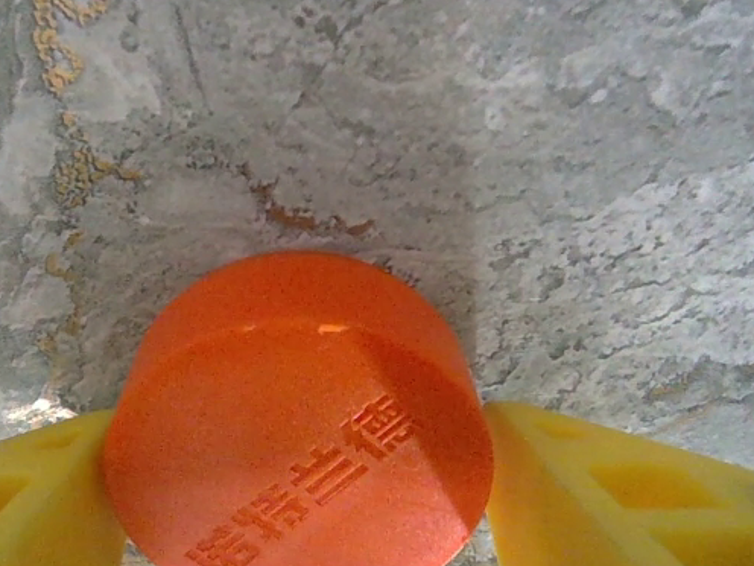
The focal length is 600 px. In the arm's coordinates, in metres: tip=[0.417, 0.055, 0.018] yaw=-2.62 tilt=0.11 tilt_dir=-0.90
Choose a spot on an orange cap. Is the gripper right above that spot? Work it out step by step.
Orange cap: pixel (297, 428)
Going straight down, the gripper lands at: (308, 434)
Offset right in the picture ≈ -0.001 m
Offset up in the picture ≈ 0.014 m
Picture right, in the arm's axes = (cos(yaw), sin(yaw)) = (cos(-2.62), sin(-2.62)) = (-0.867, -0.498)
Picture up, in the arm's axes = (-sin(yaw), cos(yaw)) = (0.498, -0.867)
Move = offset right × picture right + offset up × picture up = -0.001 × (-0.867, -0.498) + 0.014 × (0.498, -0.867) = (0.008, -0.012) m
Target = tip + move = (0.417, 0.055) + (0.008, -0.012) = (0.425, 0.043) m
Length of the move = √(0.008² + (-0.012)²) = 0.014 m
Lined up (within 0.02 m)? 0.014 < 0.02, so yes
